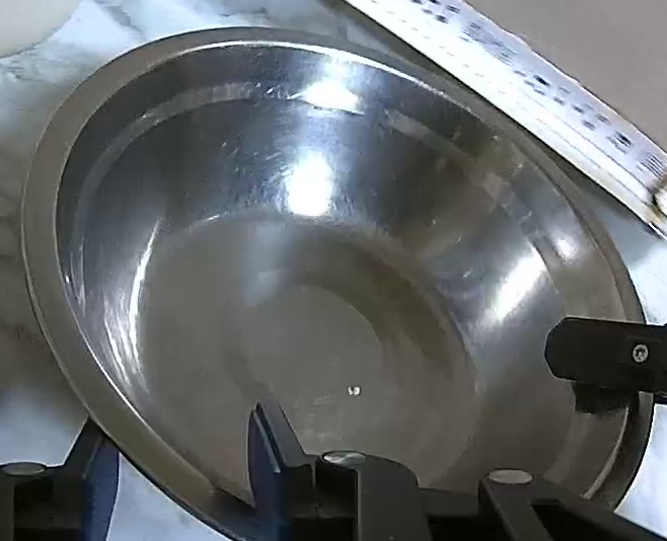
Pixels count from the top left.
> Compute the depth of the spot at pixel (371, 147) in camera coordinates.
Maybe 238 mm.
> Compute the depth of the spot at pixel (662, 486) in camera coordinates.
Maybe 296 mm.
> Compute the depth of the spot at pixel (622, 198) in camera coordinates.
Maybe 295 mm.
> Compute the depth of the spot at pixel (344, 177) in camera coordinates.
Maybe 237 mm.
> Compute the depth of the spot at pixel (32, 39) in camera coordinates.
Maybe 273 mm.
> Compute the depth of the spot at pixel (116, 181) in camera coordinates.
Maybe 189 mm.
